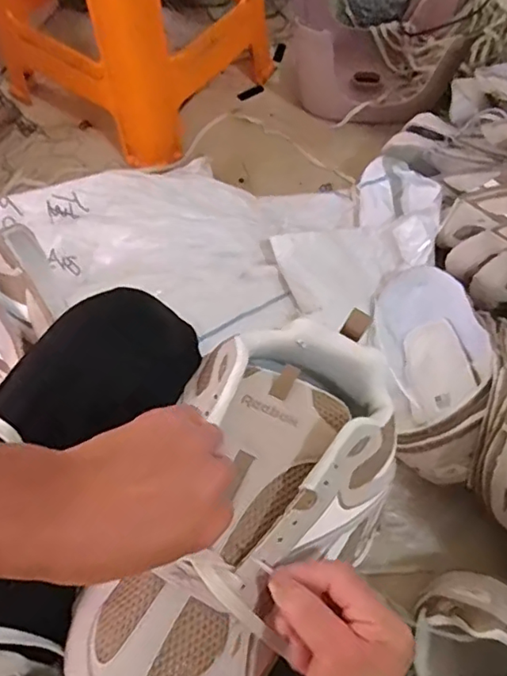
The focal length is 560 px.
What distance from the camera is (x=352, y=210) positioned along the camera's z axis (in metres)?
0.896

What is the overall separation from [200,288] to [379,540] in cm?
38.9

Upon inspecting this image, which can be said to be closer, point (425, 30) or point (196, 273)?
point (196, 273)

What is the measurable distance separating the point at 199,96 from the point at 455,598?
94.7cm

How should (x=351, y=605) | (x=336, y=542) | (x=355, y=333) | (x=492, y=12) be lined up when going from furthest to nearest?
(x=492, y=12)
(x=355, y=333)
(x=336, y=542)
(x=351, y=605)

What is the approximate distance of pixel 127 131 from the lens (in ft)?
2.977

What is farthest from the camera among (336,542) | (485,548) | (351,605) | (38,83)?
(38,83)

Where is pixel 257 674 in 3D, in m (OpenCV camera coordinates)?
(0.002, 0.194, 0.313)

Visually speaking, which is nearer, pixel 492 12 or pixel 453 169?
pixel 453 169

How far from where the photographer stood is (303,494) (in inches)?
12.14

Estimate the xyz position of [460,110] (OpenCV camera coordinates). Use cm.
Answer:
(32.6, -35.7, 87.6)

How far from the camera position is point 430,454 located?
648 mm

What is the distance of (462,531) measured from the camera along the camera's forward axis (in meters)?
0.712

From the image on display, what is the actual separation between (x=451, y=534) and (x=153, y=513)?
60.3cm

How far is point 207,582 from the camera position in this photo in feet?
0.977

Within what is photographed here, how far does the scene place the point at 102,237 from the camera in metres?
0.761

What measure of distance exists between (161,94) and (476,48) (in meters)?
0.566

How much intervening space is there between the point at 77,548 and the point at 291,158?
0.914 metres

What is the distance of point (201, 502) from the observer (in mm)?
247

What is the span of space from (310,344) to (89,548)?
203mm

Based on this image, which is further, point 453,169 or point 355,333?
point 453,169

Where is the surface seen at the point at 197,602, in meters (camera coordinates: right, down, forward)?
(-0.030, 0.142, 0.294)

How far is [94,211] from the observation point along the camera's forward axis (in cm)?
76.8
